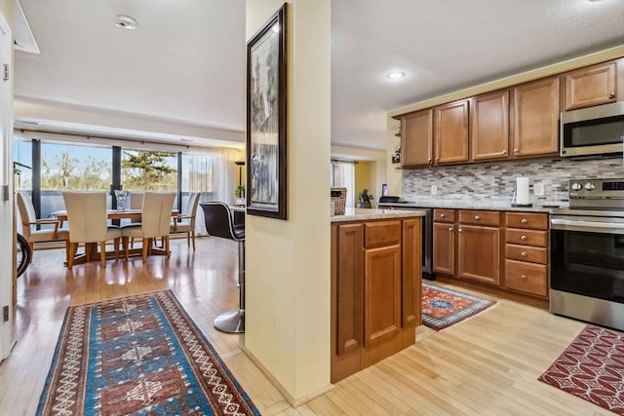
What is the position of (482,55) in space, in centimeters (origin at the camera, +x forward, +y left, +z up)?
(272, -152, 136)

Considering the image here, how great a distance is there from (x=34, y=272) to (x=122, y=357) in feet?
9.80

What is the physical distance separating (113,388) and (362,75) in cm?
327

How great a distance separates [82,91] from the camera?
3801mm

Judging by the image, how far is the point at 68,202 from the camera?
3787mm

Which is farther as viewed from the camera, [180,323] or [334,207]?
[180,323]

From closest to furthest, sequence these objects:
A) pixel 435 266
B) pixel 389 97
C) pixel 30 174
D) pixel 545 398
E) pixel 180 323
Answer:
1. pixel 545 398
2. pixel 180 323
3. pixel 435 266
4. pixel 389 97
5. pixel 30 174

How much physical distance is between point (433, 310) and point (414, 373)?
1.02 meters

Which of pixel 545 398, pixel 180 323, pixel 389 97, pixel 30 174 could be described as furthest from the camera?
pixel 30 174

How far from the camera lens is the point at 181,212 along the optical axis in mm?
7117

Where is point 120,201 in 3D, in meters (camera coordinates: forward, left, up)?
(5.05, 3.17, 0.11)

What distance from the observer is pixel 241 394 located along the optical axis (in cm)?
148

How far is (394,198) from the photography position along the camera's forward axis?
405 cm

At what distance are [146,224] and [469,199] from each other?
429cm

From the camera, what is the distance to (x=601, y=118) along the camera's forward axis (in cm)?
248

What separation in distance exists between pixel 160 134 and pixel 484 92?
5034 millimetres

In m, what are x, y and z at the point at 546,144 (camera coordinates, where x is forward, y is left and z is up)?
(2.81, -2.16, 0.58)

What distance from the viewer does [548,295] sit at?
8.45ft

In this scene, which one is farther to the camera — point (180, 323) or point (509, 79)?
point (509, 79)

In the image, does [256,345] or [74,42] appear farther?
[74,42]

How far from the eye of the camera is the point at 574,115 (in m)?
2.60

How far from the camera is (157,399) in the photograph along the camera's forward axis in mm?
1431

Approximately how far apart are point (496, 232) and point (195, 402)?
2.79 meters
